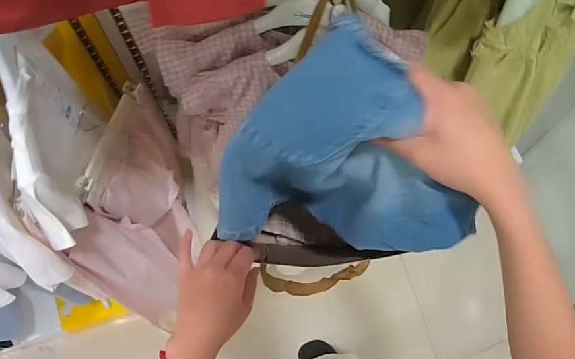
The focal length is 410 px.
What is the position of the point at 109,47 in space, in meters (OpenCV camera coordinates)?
(-0.346, -0.281, 0.737)

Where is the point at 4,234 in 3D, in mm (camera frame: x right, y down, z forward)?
(-310, 48, 367)

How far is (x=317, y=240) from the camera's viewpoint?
72.4cm

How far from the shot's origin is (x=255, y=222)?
0.429m

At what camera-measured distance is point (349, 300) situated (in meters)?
1.376

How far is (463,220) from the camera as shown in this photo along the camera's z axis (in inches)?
12.68

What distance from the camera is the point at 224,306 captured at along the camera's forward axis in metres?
0.365

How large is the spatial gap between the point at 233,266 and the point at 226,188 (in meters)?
0.081

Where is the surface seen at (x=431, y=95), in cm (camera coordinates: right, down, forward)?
(10.3, -6.2, 27.5)

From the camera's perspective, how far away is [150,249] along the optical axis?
30.69 inches

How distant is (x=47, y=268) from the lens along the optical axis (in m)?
0.426

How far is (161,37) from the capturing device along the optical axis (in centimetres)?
51.7

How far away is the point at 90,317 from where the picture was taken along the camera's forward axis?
1153mm
